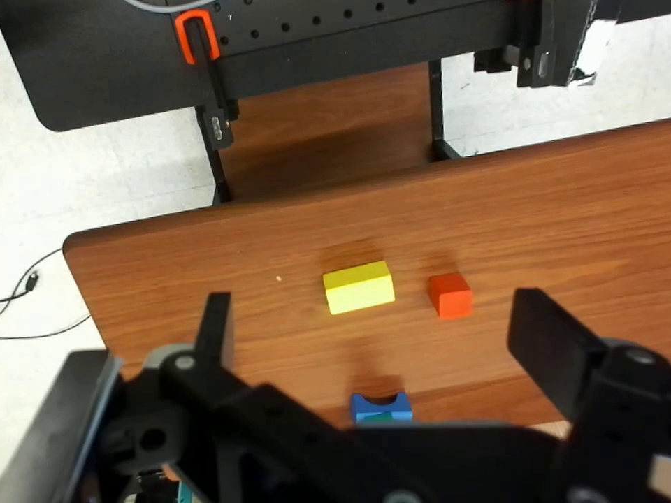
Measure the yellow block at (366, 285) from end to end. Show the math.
True span ≈ 6.0 cm
Endpoints: (326, 294), (391, 280)
Span in pixels = sqrt((391 - 326)^2 + (294 - 280)^2) = 66 px
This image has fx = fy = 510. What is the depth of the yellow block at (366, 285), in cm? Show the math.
Distance from the camera = focal length * true span / span in pixels = 510 * 6.0 / 66 = 46.4 cm
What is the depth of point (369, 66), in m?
0.466
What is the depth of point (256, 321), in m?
0.516
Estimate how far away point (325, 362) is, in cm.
54.7
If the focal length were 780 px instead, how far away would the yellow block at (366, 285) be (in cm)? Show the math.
Distance from the camera = focal length * true span / span in pixels = 780 * 6.0 / 66 = 70.9 cm
